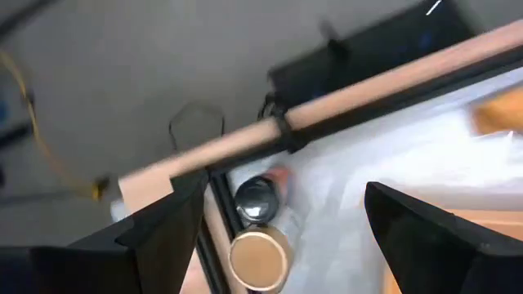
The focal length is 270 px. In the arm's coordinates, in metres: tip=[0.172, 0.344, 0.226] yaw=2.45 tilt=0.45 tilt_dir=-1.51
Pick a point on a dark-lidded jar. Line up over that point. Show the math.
Dark-lidded jar: pixel (256, 198)
Spot straight below the gripper: (330, 159)
Error right in the picture ≈ -0.061 m
Error up in the picture ≈ -0.032 m
Picture right, in the arm's axes = (cos(yaw), sin(yaw)) = (cos(2.45), sin(2.45)) = (-0.770, 0.638)
Picture up, in the arm's axes = (-sin(yaw), cos(yaw)) = (-0.638, -0.770)
Move = error right × picture right + error up × picture up = -0.061 × (-0.770, 0.638) + (-0.032) × (-0.638, -0.770) = (0.067, -0.014) m
New position = tip + move = (0.172, 0.344) + (0.067, -0.014) = (0.239, 0.330) m
Distance to move = √(0.067² + (-0.014)²) = 0.068 m
Lined up already (within 0.02 m)? 0.068 ≥ 0.02, so no
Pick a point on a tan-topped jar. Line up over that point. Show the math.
Tan-topped jar: pixel (258, 260)
Spot straight below the gripper: (330, 159)
Error right in the picture ≈ -0.058 m
Error up in the picture ≈ -0.091 m
Picture right, in the arm's axes = (cos(yaw), sin(yaw)) = (cos(2.45), sin(2.45)) = (-0.770, 0.638)
Picture up, in the arm's axes = (-sin(yaw), cos(yaw)) = (-0.638, -0.770)
Move = error right × picture right + error up × picture up = -0.058 × (-0.770, 0.638) + (-0.091) × (-0.638, -0.770) = (0.103, 0.033) m
New position = tip + move = (0.172, 0.344) + (0.103, 0.033) = (0.275, 0.377) m
Distance to move = √(0.103² + 0.033²) = 0.108 m
Lined up already (within 0.02 m)? 0.108 ≥ 0.02, so no
